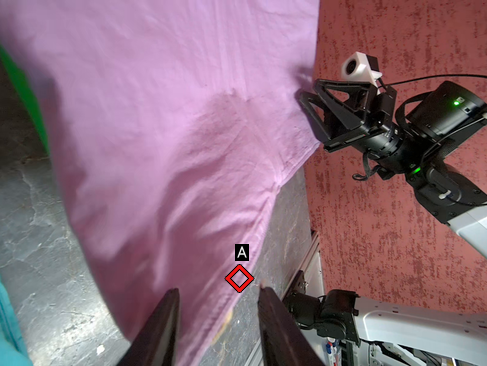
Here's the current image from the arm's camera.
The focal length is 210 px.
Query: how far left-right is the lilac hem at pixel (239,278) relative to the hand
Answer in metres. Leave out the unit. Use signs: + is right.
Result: 0.010
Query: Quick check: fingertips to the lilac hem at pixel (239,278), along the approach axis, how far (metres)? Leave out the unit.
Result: 0.014
